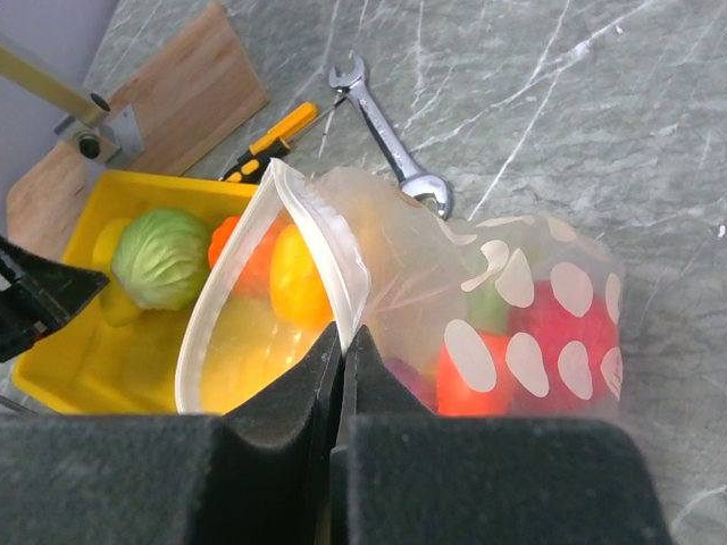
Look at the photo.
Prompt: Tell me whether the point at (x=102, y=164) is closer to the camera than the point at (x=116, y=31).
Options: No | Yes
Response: Yes

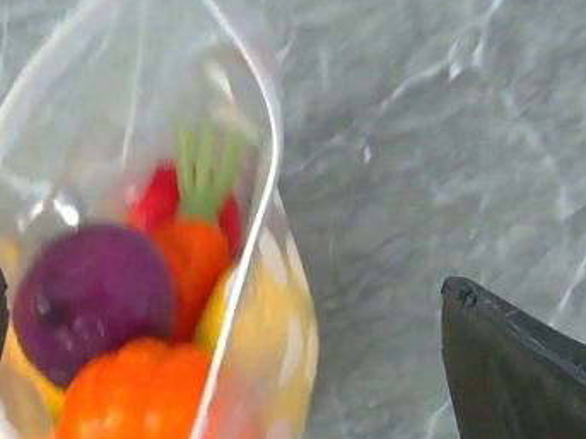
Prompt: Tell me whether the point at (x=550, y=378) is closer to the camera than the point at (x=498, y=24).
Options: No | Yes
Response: Yes

